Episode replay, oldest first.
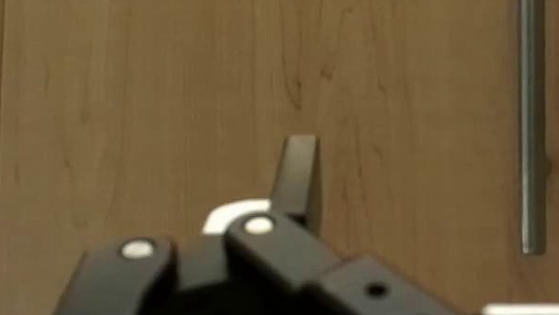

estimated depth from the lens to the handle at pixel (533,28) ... 0.29 meters.
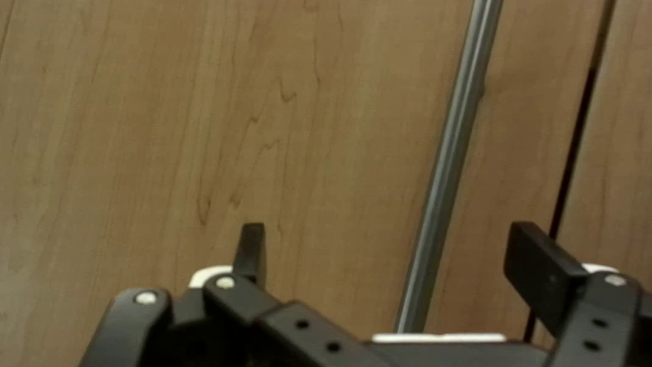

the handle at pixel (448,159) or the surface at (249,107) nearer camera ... The handle at pixel (448,159).
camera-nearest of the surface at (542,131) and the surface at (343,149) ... The surface at (542,131).
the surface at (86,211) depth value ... 0.29 meters.
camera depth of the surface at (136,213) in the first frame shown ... 0.43 meters.
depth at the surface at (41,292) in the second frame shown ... 0.30 meters.
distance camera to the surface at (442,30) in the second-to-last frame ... 0.33 meters.
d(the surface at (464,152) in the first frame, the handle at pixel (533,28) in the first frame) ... 0.07 meters.
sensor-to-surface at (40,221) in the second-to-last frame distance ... 0.47 meters.
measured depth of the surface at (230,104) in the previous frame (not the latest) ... 0.40 meters.
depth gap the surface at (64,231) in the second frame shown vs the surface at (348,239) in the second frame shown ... 0.08 meters.
